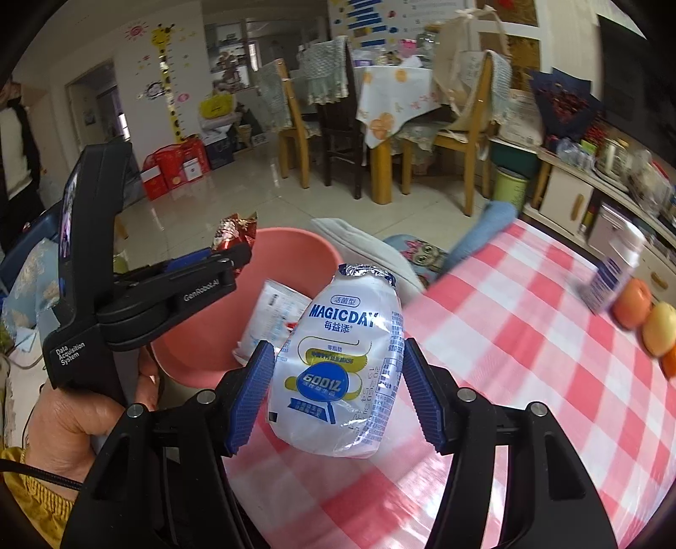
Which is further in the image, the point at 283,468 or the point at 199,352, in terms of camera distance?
the point at 199,352

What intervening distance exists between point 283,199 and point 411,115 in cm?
94.4

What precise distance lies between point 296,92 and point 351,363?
5.767 ft

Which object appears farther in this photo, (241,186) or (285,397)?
(241,186)

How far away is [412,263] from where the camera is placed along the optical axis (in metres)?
0.626

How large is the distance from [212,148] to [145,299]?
3035 millimetres

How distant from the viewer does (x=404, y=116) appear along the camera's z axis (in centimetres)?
106.5

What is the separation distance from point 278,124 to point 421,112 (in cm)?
89.1

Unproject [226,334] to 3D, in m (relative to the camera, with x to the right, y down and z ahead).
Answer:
(-0.168, 0.081, 0.353)

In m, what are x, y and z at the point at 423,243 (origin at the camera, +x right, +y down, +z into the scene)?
(0.227, -0.097, 0.679)

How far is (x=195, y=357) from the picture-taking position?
0.894 ft

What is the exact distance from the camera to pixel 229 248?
19.3 centimetres

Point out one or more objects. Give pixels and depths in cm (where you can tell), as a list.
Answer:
- snack packet (235, 228): 20.5 cm
- pink bucket (296, 249): 33.0 cm
- red-and-white checked tablecloth (528, 338): 22.9 cm
- white yoghurt bottle (344, 359): 10.5 cm
- white-and-blue bottle (613, 275)

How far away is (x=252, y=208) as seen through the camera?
5.173 feet

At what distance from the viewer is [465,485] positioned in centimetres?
3.9

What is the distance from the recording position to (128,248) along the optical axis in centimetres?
148.3

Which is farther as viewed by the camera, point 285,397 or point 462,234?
point 462,234

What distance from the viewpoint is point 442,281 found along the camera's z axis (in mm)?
308
